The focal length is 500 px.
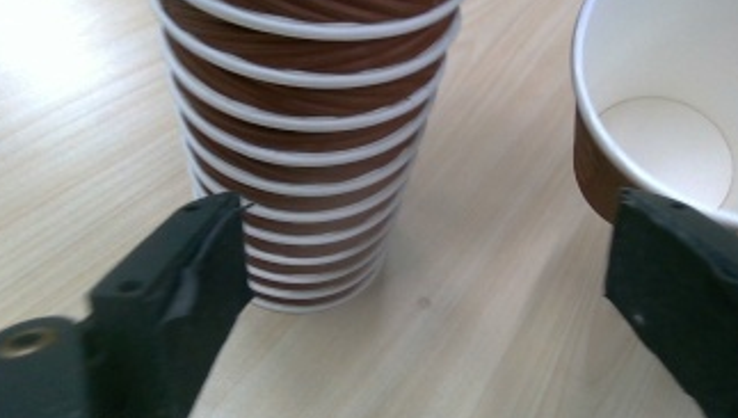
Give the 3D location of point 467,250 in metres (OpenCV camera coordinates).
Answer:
(0.051, 0.021, 0.255)

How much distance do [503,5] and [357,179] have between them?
31.4 centimetres

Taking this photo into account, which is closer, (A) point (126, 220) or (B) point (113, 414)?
(B) point (113, 414)

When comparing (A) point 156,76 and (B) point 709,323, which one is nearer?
(B) point 709,323

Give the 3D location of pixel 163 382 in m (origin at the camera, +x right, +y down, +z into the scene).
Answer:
(-0.028, 0.024, 0.069)

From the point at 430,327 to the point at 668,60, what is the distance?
5.93 inches

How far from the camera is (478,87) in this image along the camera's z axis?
33.3cm

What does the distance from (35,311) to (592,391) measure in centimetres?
24.0

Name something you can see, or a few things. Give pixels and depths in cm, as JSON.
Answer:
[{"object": "table", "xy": [21, 97], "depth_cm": 27.4}, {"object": "cup", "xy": [734, 62], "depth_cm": 18.7}]

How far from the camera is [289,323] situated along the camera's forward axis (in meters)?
0.22

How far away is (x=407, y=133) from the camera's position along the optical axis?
0.15m

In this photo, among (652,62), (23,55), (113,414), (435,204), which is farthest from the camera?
(23,55)

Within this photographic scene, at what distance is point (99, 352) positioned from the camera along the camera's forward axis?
68 millimetres

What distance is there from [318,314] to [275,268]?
41 millimetres

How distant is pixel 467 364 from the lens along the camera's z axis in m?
0.22

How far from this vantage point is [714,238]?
0.08 metres

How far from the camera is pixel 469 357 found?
222 millimetres

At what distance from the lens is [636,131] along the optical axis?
0.20 meters
